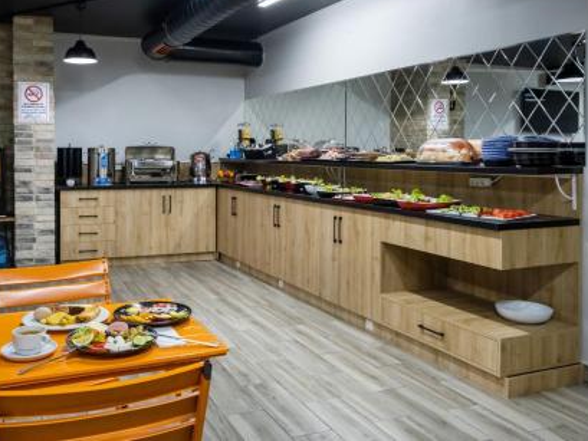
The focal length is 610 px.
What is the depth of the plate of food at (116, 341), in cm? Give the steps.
Endpoints: (65, 338), (155, 338)
Actual size ~ 28.2 cm
Size in pixels = 155 - 65 = 90 px
Distance from the camera = focal length * actual size / size in pixels = 610 * 28.2 / 90 = 191.1 cm
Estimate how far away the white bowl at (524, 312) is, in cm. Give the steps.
Endpoints: (494, 307), (553, 314)
Actual size ~ 36.8 cm
Size in pixels = sqrt((553 - 494)**2 + (314 - 307)**2) = 59 px
Distance from the camera = focal length * actual size / size in pixels = 610 * 36.8 / 59 = 380.5 cm
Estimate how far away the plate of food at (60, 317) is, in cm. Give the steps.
Endpoints: (21, 322), (110, 313)
Actual size ~ 32.1 cm
Size in pixels = sqrt((110 - 21)**2 + (322 - 313)**2) = 89 px
Distance from the camera = focal length * actual size / size in pixels = 610 * 32.1 / 89 = 220.0 cm
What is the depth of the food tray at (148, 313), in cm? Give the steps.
Endpoints: (112, 313), (191, 313)
Actual size ~ 29.7 cm
Size in pixels = 191 - 112 = 79 px
Distance from the camera = focal length * actual size / size in pixels = 610 * 29.7 / 79 = 229.3 cm
